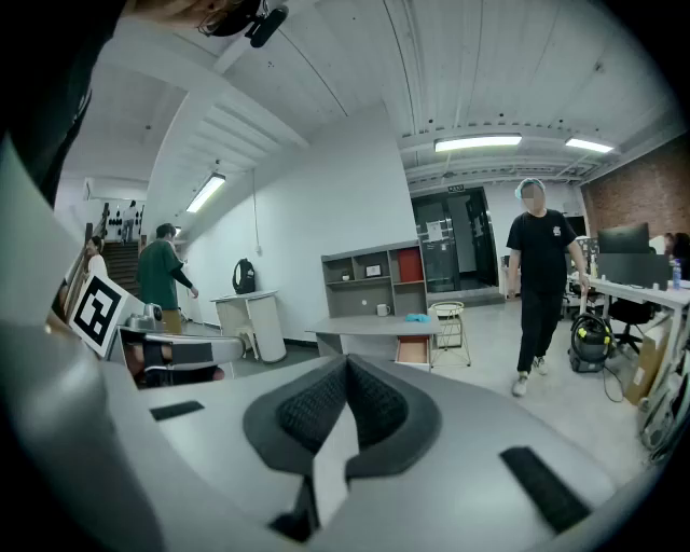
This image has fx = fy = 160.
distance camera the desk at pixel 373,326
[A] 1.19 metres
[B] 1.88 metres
[A]
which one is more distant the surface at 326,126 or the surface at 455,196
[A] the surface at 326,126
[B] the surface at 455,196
[B]
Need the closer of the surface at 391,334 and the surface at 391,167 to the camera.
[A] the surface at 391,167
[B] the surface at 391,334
[B]
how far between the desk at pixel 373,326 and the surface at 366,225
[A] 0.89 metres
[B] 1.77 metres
[A]
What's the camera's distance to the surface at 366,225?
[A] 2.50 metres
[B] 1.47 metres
[B]
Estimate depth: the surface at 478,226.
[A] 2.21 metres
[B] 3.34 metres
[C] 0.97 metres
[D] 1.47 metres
[B]
